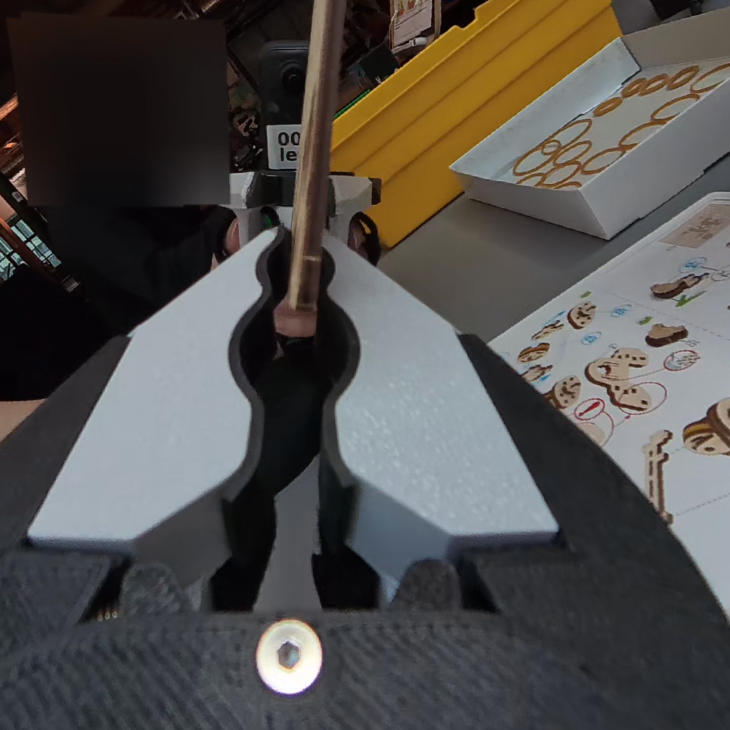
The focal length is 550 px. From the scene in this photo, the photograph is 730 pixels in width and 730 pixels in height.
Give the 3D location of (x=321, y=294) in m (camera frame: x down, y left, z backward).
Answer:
(-0.016, 0.010, -0.117)

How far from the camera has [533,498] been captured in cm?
7.5

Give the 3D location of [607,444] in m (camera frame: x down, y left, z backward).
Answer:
(0.021, -0.073, -0.188)

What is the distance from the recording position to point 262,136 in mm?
341

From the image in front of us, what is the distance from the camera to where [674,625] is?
6.5cm

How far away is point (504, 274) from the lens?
0.33 m

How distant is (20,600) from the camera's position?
59mm

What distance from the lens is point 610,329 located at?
23.3 centimetres

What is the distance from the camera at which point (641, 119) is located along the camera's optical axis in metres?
0.37

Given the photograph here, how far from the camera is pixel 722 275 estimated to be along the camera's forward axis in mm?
216

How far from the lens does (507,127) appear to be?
1.413 ft

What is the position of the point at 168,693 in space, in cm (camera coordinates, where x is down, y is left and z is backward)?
(2.8, 1.8, -5.2)
